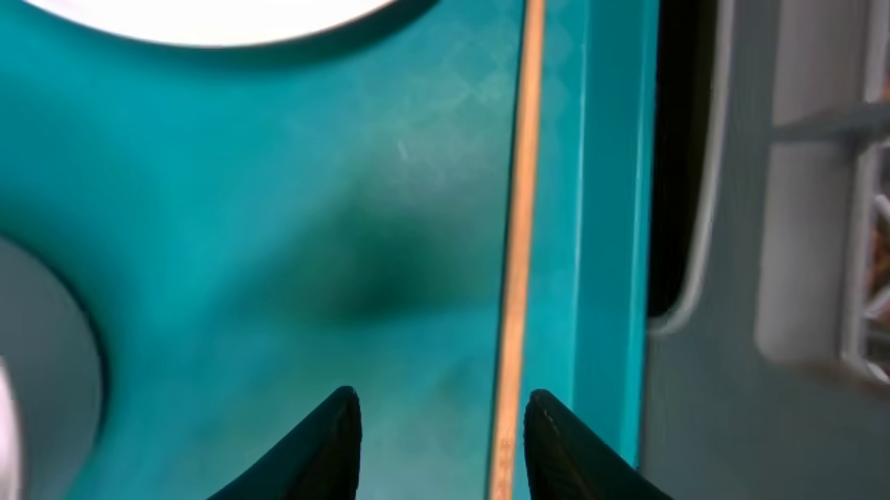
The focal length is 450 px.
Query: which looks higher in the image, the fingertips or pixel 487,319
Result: pixel 487,319
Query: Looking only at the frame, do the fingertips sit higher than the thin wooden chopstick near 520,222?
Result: no
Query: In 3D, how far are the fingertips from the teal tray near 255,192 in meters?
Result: 0.089 meters
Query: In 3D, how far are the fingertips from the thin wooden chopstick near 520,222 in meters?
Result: 0.072 meters
